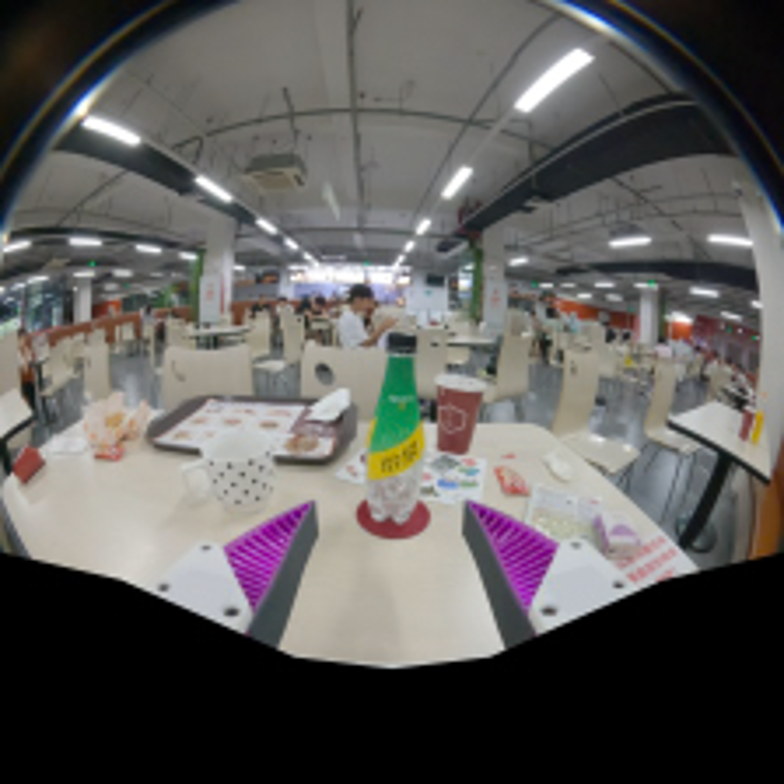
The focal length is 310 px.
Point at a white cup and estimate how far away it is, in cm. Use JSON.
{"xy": [239, 463], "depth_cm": 29.5}
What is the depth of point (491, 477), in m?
0.444
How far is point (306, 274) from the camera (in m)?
7.125
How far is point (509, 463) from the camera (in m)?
0.488
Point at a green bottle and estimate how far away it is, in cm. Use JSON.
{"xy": [397, 435], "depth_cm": 28.8}
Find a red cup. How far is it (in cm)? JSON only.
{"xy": [456, 421], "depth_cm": 49.8}
